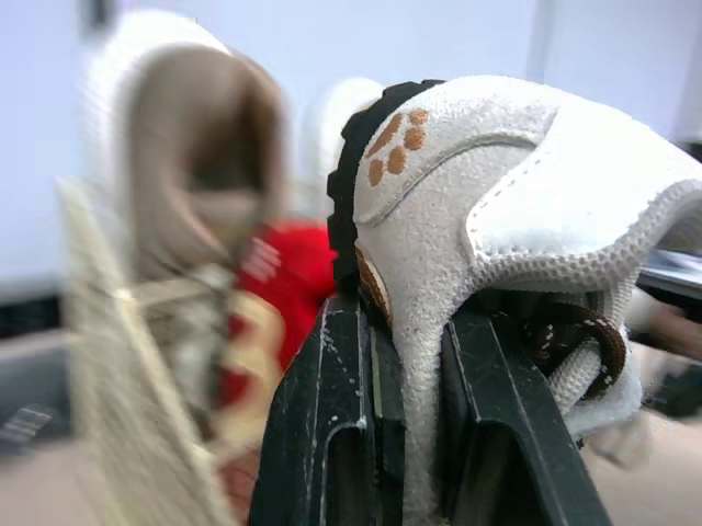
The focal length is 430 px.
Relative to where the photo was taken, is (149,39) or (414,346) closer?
(414,346)

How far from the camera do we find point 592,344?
0.227ft

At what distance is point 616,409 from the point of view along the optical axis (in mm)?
72

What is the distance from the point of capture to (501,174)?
0.070 m

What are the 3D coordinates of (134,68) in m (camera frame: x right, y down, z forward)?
(-0.096, -0.084, 0.186)

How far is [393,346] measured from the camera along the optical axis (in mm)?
70

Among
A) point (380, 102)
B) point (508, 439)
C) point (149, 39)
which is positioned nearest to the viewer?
point (508, 439)

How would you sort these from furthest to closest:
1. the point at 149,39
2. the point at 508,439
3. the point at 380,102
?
1. the point at 149,39
2. the point at 380,102
3. the point at 508,439

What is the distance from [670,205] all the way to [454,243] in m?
0.031

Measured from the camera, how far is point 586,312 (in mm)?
68

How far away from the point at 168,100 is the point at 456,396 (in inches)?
7.18

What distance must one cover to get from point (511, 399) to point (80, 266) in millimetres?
245

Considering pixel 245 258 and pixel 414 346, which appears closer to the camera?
pixel 414 346

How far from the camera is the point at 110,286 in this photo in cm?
20.3

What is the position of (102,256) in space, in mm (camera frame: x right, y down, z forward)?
(-122, -2, 207)

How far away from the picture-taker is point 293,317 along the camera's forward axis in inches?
6.97

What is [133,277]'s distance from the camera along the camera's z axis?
7.86 inches

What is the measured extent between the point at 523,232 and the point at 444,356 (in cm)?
2.2

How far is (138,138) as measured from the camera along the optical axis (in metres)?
0.191

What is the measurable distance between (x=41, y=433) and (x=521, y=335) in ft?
1.327

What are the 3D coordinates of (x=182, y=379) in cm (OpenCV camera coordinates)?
(-8.2, 5.7, 20.4)

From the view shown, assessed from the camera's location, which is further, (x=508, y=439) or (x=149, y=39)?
(x=149, y=39)

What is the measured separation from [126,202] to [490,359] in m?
0.188
